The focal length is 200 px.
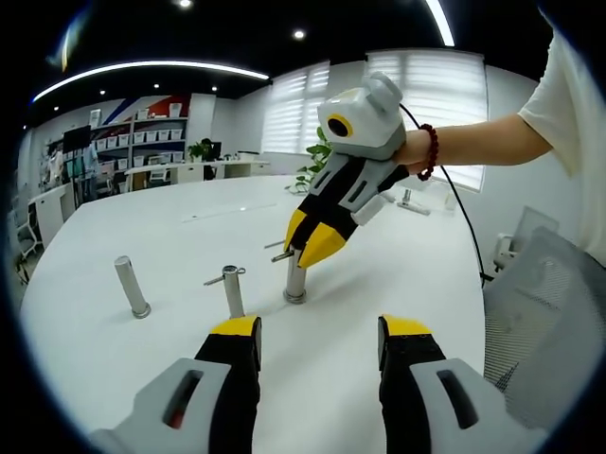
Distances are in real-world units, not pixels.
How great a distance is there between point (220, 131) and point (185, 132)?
3.416ft

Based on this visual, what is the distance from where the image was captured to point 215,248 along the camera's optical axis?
300mm

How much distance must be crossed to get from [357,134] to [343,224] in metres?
0.083

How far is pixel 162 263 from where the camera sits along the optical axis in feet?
0.754

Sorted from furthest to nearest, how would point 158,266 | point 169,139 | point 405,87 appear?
point 169,139
point 405,87
point 158,266

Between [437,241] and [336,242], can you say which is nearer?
[336,242]

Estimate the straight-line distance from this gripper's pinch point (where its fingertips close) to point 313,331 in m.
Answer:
0.073

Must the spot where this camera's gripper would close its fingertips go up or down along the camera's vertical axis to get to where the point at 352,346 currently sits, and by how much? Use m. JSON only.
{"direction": "down", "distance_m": 0.049}

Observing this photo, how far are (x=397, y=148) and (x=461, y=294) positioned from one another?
0.808 feet

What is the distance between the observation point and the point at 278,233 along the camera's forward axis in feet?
1.288

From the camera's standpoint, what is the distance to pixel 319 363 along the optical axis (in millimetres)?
141

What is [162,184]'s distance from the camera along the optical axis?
329.7cm

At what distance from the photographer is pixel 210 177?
3.369m

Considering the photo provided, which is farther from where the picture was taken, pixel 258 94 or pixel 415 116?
pixel 258 94

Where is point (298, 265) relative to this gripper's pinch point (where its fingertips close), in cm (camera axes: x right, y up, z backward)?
(-2.1, 2.6, -7.2)

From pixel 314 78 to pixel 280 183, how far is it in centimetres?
311.5

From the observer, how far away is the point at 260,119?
3983mm

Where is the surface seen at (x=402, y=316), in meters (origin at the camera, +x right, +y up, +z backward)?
(0.100, -0.100, -0.203)

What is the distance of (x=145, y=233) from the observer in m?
0.302

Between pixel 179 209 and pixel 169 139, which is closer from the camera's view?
pixel 179 209

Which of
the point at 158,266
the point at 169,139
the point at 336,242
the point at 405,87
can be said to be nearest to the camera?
the point at 336,242

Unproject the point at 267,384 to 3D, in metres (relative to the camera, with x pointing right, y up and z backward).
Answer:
(-0.038, -0.117, -0.116)

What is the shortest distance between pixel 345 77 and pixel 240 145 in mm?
3258

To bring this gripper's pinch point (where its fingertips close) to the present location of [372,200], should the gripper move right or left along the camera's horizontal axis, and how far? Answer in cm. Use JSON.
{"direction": "right", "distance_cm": 4.6}

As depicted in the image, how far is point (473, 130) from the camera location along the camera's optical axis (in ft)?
0.531

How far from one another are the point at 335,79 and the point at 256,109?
7.792ft

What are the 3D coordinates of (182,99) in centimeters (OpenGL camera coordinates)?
(-340.2, 331.0, -337.2)
